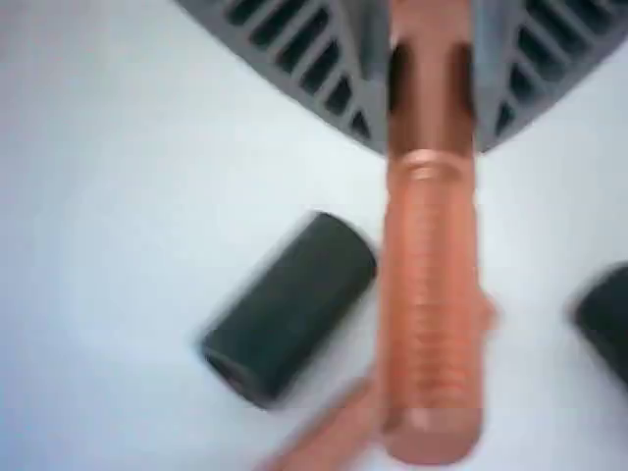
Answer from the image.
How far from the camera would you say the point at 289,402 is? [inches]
10.3 inches
